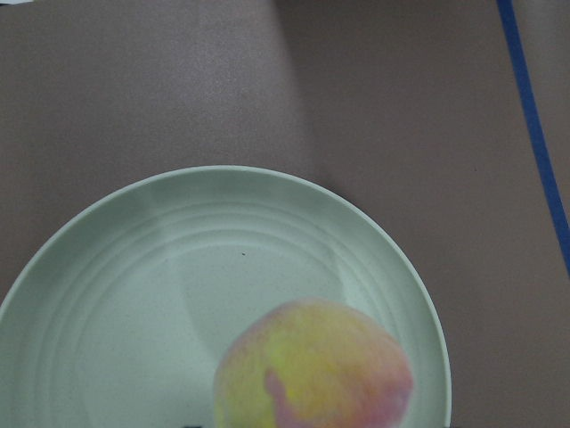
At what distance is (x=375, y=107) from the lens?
0.836 ft

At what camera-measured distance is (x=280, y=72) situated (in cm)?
25.0

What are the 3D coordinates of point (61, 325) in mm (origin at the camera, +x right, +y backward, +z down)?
(-113, -207, 57)

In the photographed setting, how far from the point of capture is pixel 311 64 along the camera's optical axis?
9.94 inches

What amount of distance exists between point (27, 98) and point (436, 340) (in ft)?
0.857

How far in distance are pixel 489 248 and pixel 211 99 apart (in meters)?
0.193

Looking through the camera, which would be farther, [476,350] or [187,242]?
[476,350]

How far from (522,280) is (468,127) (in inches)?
4.01

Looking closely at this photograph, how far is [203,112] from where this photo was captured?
0.242 meters

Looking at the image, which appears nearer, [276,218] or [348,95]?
[276,218]

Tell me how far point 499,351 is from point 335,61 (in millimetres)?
204

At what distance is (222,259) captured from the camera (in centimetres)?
22.8

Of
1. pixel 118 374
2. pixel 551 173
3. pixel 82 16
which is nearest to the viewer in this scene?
pixel 118 374

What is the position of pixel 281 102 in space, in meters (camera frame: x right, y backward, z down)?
(-0.002, -0.248, -0.066)

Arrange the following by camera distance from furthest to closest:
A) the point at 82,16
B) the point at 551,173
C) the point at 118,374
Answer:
1. the point at 551,173
2. the point at 82,16
3. the point at 118,374

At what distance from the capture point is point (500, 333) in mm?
251

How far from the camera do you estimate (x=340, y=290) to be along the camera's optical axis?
23.3 centimetres

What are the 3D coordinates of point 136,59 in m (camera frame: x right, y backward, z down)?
(-0.087, -0.240, -0.090)

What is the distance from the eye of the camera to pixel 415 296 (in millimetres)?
220

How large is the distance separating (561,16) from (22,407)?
398 millimetres

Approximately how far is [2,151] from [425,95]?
250 mm

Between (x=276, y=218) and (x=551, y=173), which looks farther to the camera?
(x=551, y=173)

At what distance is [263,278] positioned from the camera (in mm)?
230
